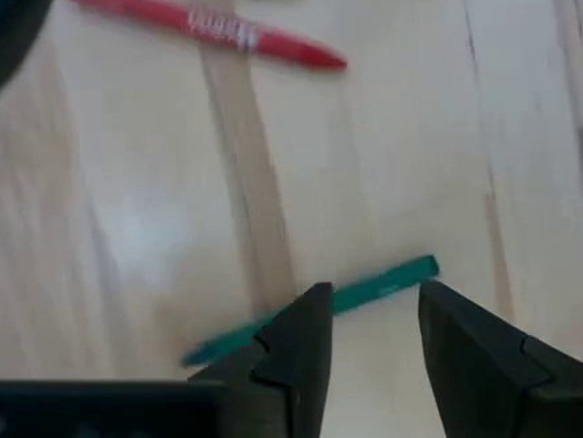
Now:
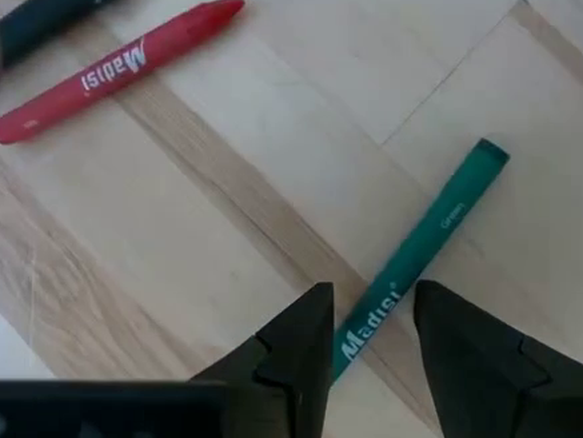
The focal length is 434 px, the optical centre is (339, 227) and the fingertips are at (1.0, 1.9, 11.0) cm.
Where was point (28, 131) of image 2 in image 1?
[101, 3]
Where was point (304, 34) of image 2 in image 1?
[370, 114]
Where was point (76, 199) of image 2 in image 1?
[100, 85]
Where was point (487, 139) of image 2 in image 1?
[434, 256]
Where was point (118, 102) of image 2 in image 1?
[200, 49]
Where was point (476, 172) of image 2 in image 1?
[416, 272]
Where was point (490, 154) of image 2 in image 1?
[431, 266]
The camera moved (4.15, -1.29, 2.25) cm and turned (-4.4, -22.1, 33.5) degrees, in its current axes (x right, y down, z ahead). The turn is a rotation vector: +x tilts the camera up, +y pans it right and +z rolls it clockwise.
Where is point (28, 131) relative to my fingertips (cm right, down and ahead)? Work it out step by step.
In image 1: (101, 3)
Lens distortion: small
Corrected for the turn = (101, 3) rotated by (4.4, 22.1, -33.5) degrees = (199, 106)
Disparity in x = 199 - 28 = 171 px
Pixels from centre = 199 - 339 = -140 px
Depth = (focal length × move right - pixels from centre × move ahead) / disparity = (434 × 4.15 - (-140) × 2.25) / 171 = (1801.1 - (-315)) / 171 = 2116.1 / 171 = 12.4 cm
Right of the camera = (x - centre x) × depth / focal length = (28 - 339) × 12.4 / 434 = -8.9 cm
Down from the camera = (y - centre y) × depth / focal length = (131 - 227) × 12.4 / 434 = -2.7 cm
From the fingertips = (right, down, depth) - fingertips = (-8.9, -2.7, 12.4) - (1.0, 1.9, 11.0) = (-9.9, -4.6, 1.4) cm
If I closed now, would that point be between the fingertips? no
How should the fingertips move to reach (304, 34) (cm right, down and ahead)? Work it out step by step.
In image 1: (370, 114)
Lens distortion: small
Corrected for the turn = (370, 114) rotated by (4.4, 22.1, -33.5) degrees = (456, 20)
Disparity in x = 456 - 304 = 152 px
Pixels from centre = 456 - 339 = 117 px
Depth = (focal length × move right - pixels from centre × move ahead) / disparity = (434 × 4.15 - 117 × 2.25) / 152 = (1801.1 - 263.25) / 152 = 1537.85 / 152 = 10.1 cm
Right of the camera = (x - centre x) × depth / focal length = (304 - 339) × 10.1 / 434 = -0.8 cm
Down from the camera = (y - centre y) × depth / focal length = (34 - 227) × 10.1 / 434 = -4.5 cm
From the fingertips = (right, down, depth) - fingertips = (-0.8, -4.5, 10.1) - (1.0, 1.9, 11.0) = (-1.8, -6.4, -0.9) cm
If I closed now, would that point be between the fingertips? no
